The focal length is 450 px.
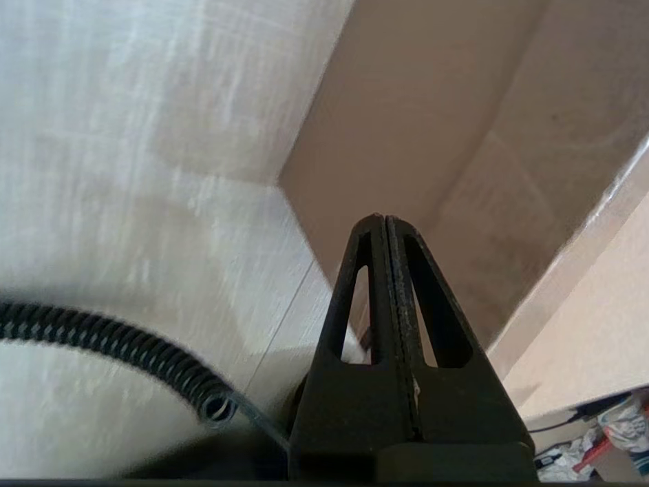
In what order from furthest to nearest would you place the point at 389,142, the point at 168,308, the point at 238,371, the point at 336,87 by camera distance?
the point at 238,371 > the point at 168,308 > the point at 336,87 > the point at 389,142

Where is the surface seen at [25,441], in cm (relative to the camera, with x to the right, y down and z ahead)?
(-23.5, 15.5, 35.7)

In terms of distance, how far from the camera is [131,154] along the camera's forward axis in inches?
9.44

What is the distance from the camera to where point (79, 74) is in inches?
8.15

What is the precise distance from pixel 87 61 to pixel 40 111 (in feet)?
0.11

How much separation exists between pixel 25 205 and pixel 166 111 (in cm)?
8.7

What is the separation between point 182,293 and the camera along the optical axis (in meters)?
0.32

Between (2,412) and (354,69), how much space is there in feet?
1.12

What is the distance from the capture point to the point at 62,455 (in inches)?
15.12

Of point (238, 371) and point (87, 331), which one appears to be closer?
point (87, 331)

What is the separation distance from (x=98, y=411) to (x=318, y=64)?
322 millimetres

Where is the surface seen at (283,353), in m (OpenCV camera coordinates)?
(-0.037, 0.099, 0.407)

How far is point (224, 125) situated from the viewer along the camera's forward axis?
250mm

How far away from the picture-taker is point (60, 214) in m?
0.24

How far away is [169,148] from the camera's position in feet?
0.81

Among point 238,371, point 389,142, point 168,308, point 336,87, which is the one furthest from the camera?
point 238,371

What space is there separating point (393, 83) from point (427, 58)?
0.071 feet

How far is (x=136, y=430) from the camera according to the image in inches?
15.84

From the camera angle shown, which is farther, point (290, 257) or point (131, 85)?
point (290, 257)

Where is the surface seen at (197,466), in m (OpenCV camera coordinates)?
(-0.129, 0.228, 0.457)

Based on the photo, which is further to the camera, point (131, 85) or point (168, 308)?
point (168, 308)

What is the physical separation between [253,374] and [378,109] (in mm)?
292

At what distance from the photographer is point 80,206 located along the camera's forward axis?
0.807 ft
